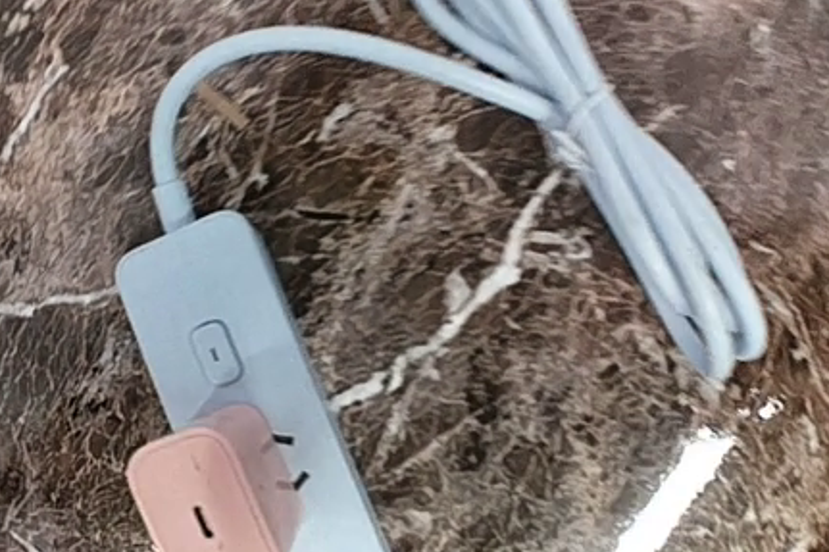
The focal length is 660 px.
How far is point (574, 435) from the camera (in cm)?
20.2
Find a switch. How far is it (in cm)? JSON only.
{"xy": [210, 339], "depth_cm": 18.5}
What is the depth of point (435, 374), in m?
0.21
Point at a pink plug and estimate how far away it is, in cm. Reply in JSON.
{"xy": [214, 493], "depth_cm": 14.3}
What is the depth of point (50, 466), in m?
0.22
